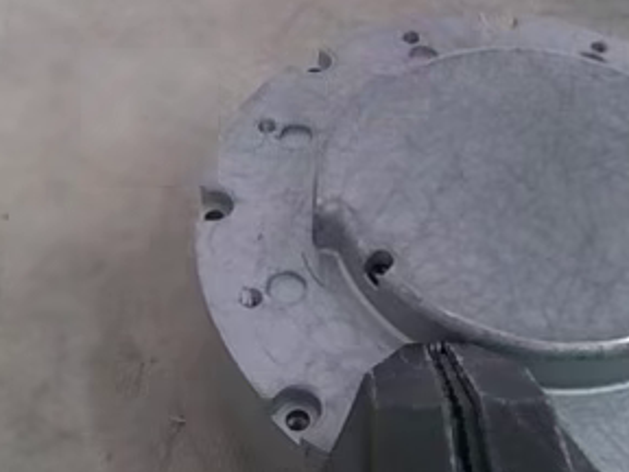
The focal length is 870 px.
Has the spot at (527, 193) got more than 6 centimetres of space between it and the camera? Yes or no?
Yes
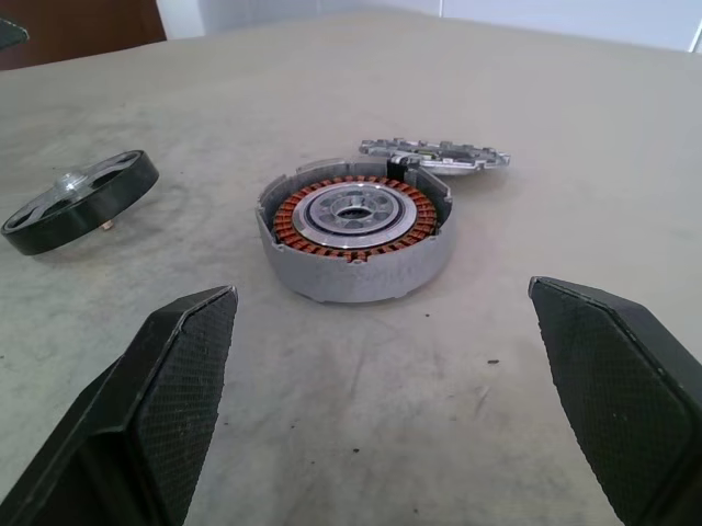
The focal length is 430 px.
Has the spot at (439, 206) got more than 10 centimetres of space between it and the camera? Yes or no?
Yes
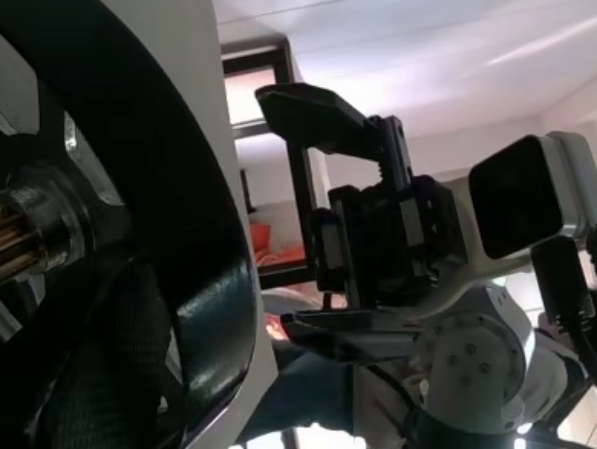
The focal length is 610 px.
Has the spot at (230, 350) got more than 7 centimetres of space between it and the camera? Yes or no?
Yes
